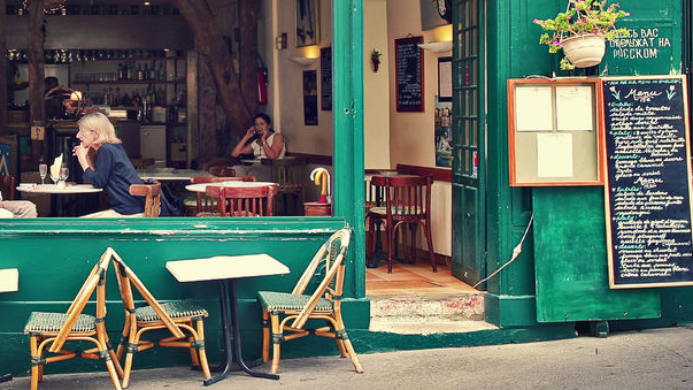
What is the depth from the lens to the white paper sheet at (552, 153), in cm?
693.4
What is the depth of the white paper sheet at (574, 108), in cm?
695.3
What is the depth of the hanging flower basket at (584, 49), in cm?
660.9
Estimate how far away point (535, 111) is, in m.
6.938
